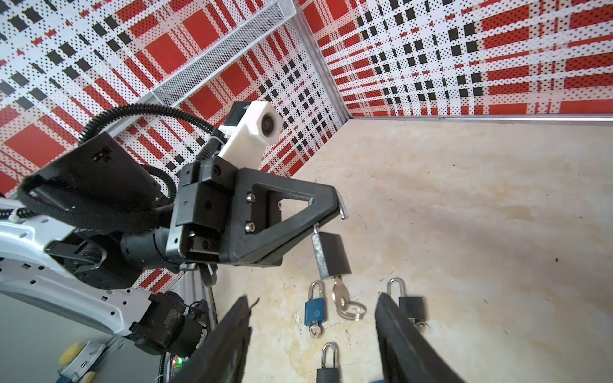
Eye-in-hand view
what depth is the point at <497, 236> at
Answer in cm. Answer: The point at <497, 236> is at a depth of 31.3 centimeters.
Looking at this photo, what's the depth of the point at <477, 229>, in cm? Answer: The z-distance from the camera to the point at <477, 229> is 33.4 centimeters.
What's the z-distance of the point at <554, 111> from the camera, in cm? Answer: Relative to the camera, the point at <554, 111> sits at a depth of 42.2 centimeters.
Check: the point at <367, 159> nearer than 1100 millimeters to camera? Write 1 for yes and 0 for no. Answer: 1
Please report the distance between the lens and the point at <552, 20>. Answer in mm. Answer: Relative to the camera, the point at <552, 20> sits at a depth of 349 millimeters.
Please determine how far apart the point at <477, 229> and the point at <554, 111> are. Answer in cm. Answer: The distance from the point at <477, 229> to the point at <554, 111> is 31.1 centimeters.
